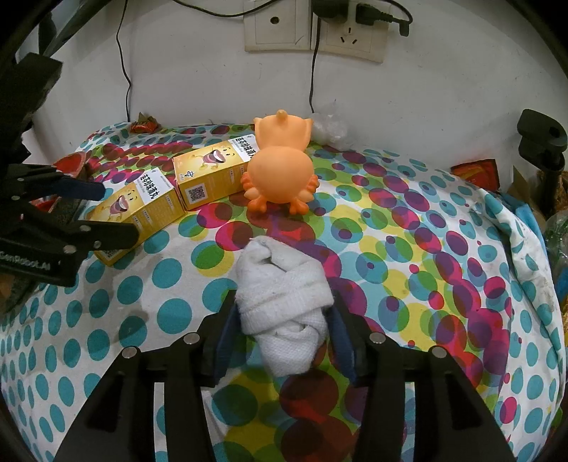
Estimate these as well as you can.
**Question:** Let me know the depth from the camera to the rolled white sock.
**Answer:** Somewhere near 3.8 inches.

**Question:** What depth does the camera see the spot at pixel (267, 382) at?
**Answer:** Close to 3.8 inches.

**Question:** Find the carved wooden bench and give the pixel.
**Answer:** No carved wooden bench in view, so I can't say.

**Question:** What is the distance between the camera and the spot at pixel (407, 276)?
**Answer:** It's roughly 5.3 inches from the lens.

